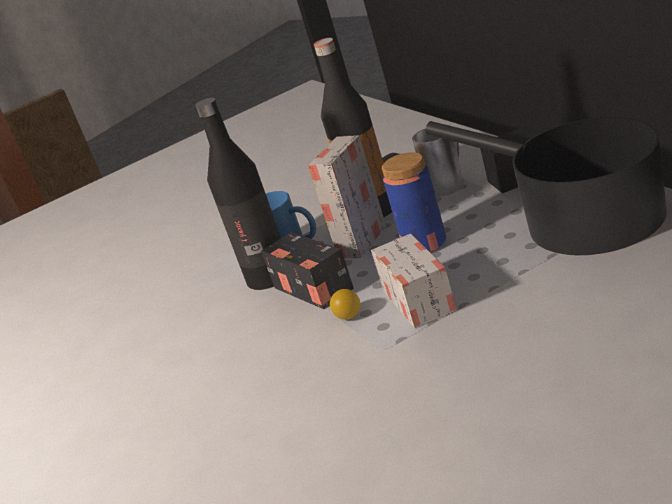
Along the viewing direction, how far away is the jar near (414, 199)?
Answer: 1.43 metres.
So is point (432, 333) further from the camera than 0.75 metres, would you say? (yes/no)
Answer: Yes.
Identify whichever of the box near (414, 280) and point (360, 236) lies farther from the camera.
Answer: Point (360, 236).
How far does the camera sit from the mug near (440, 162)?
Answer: 1.60 metres.
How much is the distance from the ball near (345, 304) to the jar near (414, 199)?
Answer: 0.19 metres.
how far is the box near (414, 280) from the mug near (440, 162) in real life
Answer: 0.37 metres.
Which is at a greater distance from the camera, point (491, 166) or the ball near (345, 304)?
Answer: Point (491, 166).
